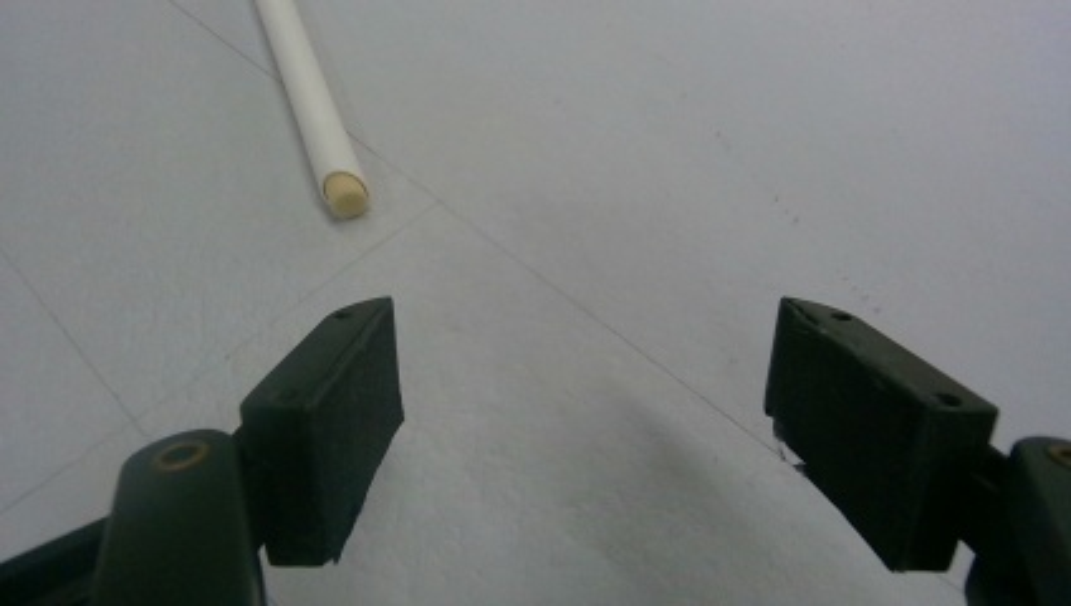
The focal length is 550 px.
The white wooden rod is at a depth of 15 cm.
